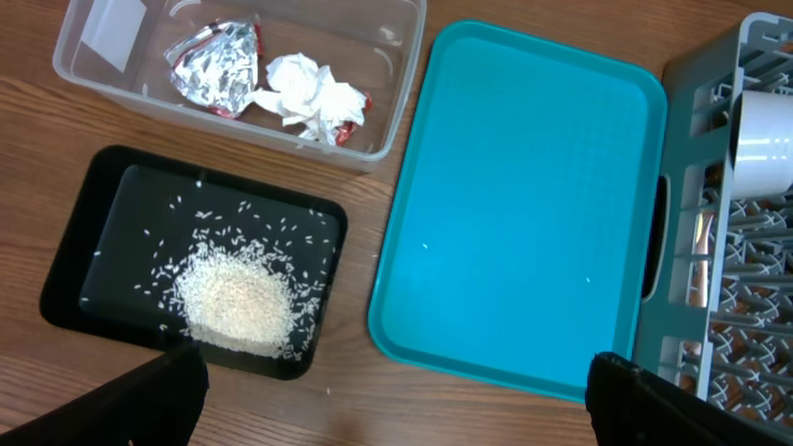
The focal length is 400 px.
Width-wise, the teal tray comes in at 305 mm.
